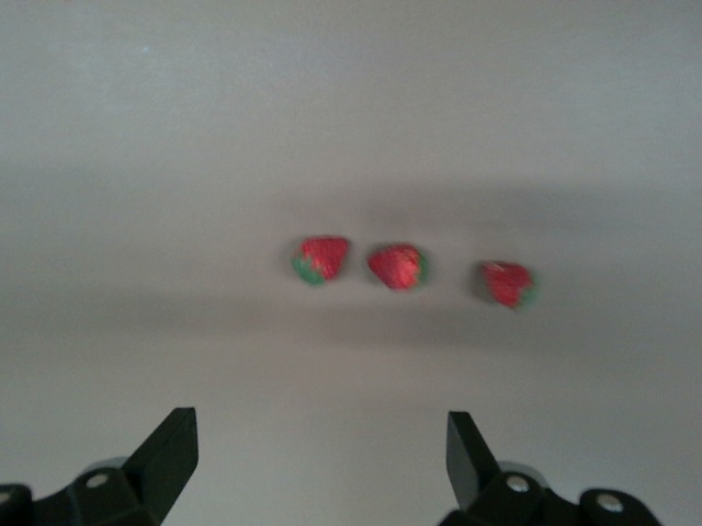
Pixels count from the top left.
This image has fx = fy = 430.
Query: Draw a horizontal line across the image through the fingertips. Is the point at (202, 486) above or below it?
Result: The point at (202, 486) appears below the fingertips in the image.
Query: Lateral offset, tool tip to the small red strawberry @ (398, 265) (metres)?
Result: 0.041 m to the right, more or less.
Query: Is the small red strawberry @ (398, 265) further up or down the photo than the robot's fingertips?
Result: The small red strawberry @ (398, 265) is further up in the photo.
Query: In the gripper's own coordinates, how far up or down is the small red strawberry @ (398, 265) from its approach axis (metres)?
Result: It's 0.046 m up in the gripper's frame.
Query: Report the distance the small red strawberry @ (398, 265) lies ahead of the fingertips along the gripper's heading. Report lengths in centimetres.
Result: 11.8 cm forward.
